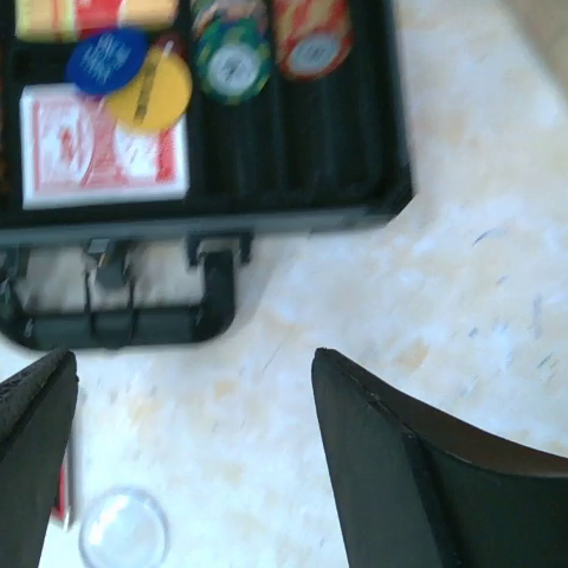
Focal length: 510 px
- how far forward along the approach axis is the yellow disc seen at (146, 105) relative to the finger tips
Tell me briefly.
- 17.6 centimeters forward.
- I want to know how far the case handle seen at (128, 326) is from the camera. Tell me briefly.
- Somewhere near 28.2 centimeters.
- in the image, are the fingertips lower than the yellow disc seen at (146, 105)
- Yes.
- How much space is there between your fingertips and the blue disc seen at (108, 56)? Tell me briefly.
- approx 20.5 centimeters
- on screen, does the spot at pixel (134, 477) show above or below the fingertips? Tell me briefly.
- The spot at pixel (134, 477) appears below the fingertips in the photo.
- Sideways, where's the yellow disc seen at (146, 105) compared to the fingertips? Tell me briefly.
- About 3.1 centimeters left.
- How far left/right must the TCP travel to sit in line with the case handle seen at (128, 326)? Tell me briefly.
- 4.1 centimeters left, approximately.
